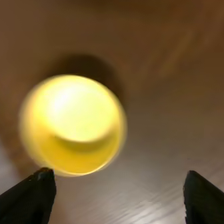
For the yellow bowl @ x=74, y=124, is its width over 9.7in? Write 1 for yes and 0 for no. 0
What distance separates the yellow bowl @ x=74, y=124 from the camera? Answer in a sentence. In camera coordinates, the yellow bowl @ x=74, y=124 has a depth of 11.4in.
